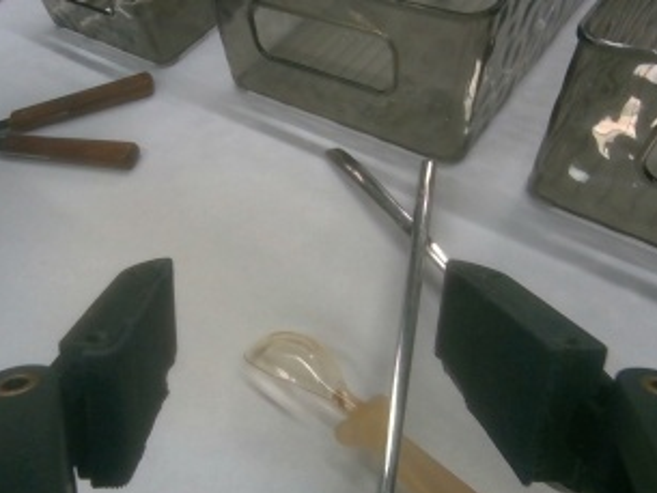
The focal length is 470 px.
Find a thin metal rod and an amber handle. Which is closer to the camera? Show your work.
Thin metal rod: at (425, 186), depth ≈ 22.2 cm
Amber handle: at (130, 89), depth ≈ 30.2 cm
Compare the depths: 22.2 < 30.2
Closer to the camera: thin metal rod
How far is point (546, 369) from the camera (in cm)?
6.7
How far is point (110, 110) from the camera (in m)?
0.306
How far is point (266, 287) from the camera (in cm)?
20.9
